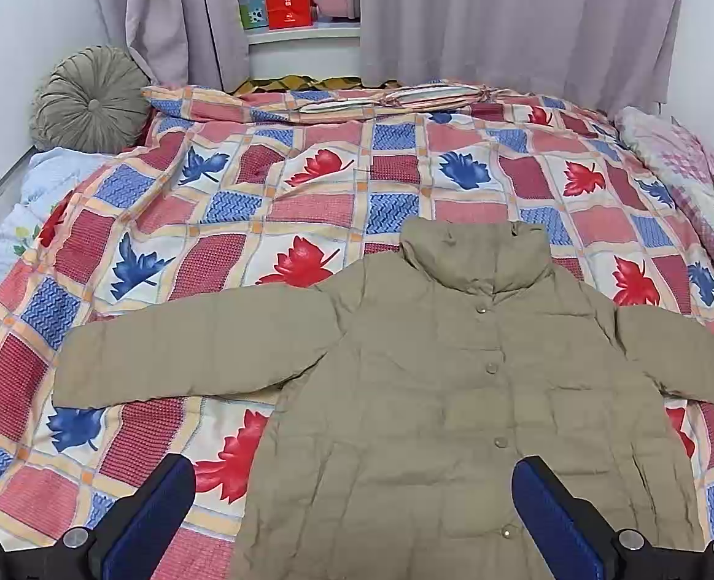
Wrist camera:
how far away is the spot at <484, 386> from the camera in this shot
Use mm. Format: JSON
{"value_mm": 435}

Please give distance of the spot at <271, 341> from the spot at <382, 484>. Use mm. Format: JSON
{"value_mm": 224}

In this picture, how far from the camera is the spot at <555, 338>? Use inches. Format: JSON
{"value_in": 18.9}

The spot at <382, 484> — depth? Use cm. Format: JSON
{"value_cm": 35.3}

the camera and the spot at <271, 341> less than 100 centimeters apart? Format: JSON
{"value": true}

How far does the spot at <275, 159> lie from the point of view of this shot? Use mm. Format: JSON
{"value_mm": 746}

